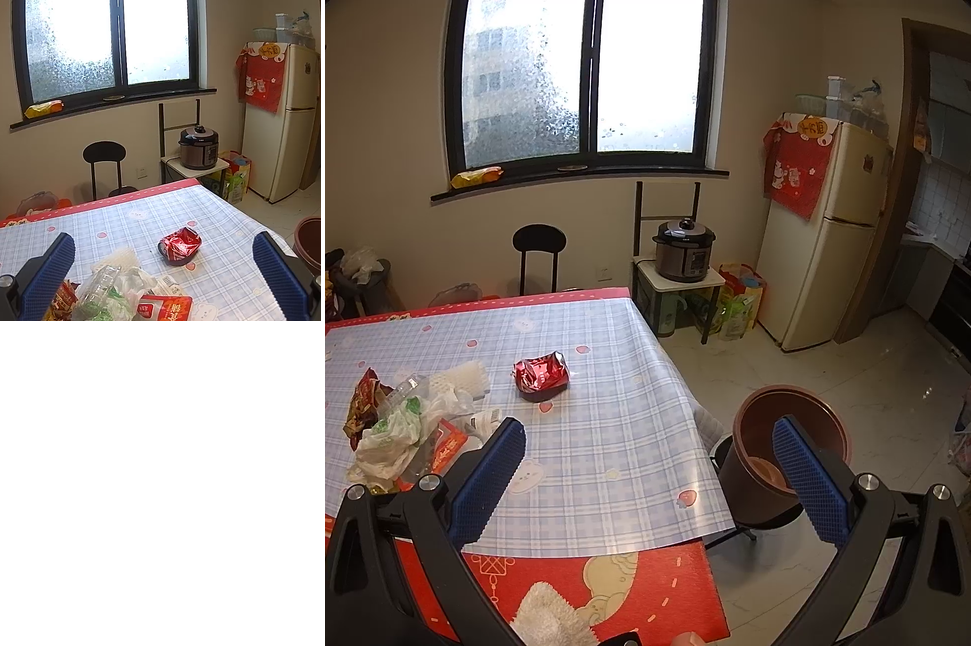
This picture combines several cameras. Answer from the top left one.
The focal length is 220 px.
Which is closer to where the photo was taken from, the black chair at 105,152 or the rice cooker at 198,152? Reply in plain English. the black chair
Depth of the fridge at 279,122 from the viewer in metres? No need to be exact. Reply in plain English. Estimated at 1.5 meters.
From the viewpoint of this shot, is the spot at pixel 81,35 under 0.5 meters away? no
